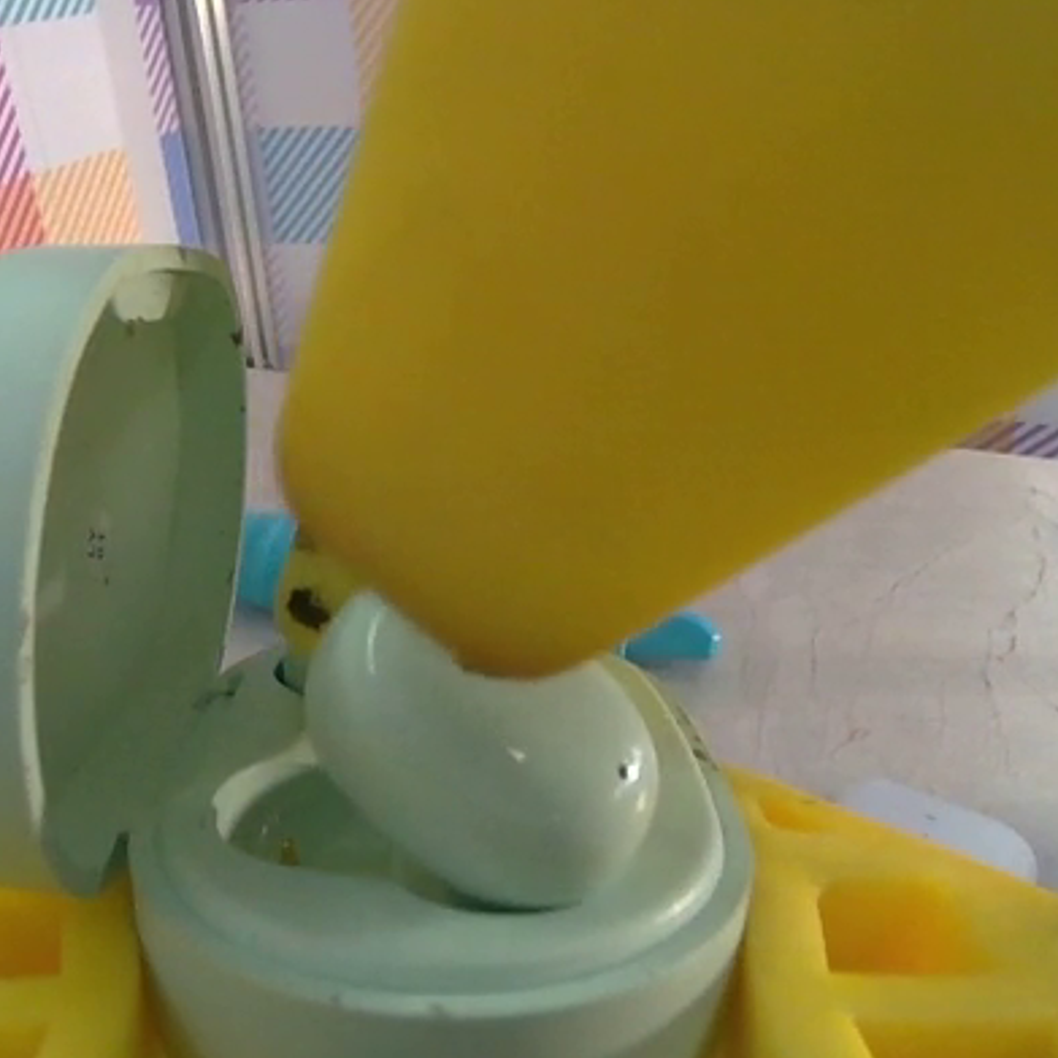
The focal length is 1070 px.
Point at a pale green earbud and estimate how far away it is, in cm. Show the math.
Position in the image: (510, 769)
Edges: (306, 710), (653, 815)
Size in the image = √((653 − 306)² + (815 − 710)²) = 363 px
True size ≈ 2.0 cm
Distance = focal length × true size / size in the image = 1070 × 2.0 / 363 = 5.9 cm
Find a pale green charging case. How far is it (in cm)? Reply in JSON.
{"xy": [426, 934], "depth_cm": 5.3}
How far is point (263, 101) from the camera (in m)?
0.787
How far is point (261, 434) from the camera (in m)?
0.685
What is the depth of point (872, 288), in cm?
3.3
